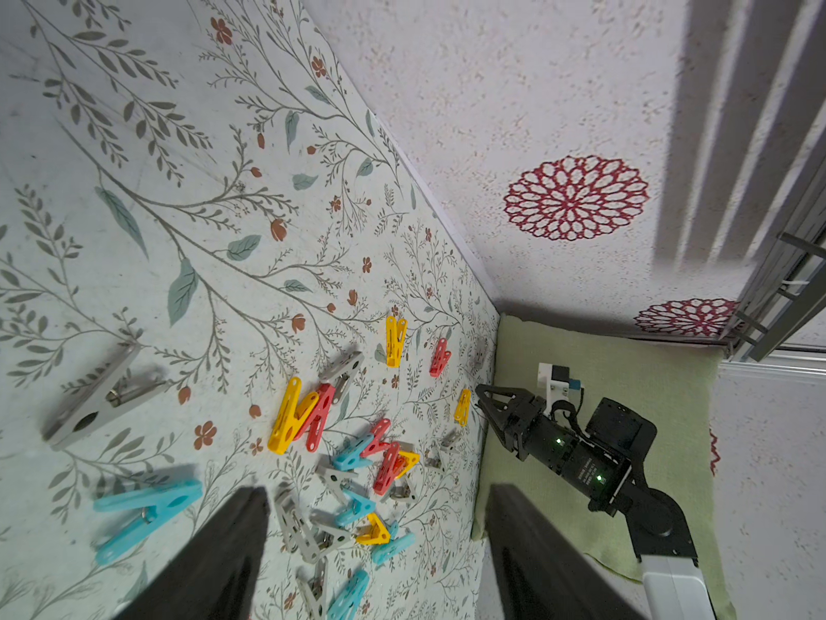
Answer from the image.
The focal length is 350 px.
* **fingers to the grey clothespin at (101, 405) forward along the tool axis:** 2.9 inches
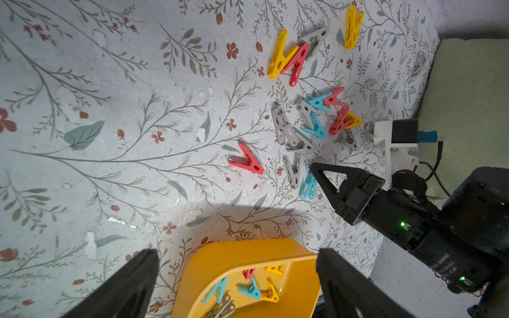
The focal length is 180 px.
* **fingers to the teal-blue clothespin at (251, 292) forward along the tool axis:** 4.1 inches
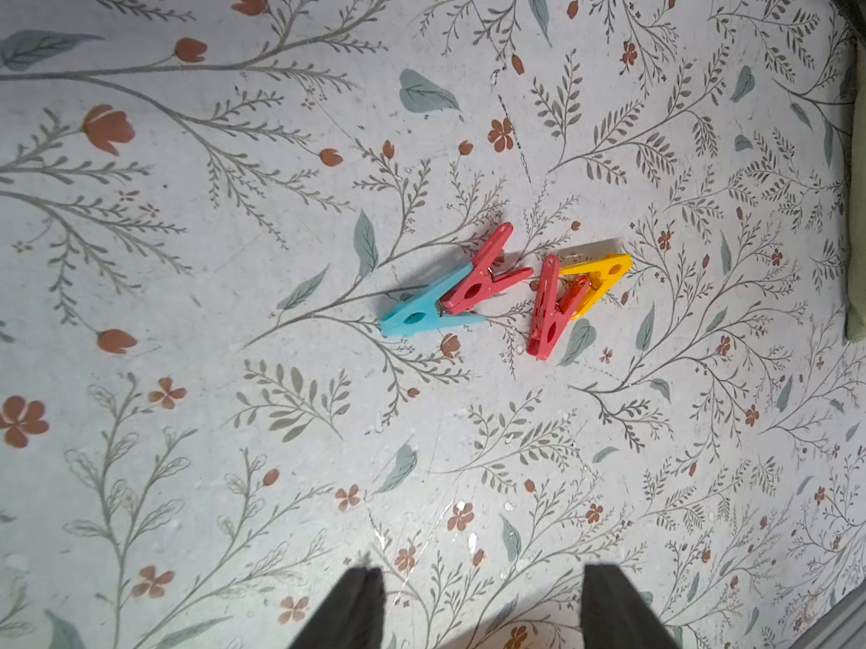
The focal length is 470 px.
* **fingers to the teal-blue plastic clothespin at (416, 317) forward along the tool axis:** 5.9 inches
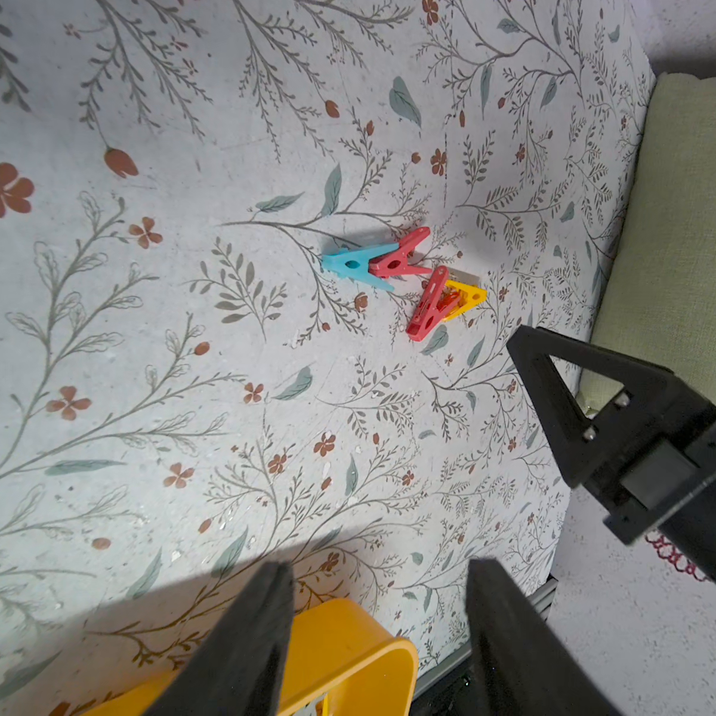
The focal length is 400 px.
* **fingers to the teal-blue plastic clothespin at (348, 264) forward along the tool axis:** 7.1 inches
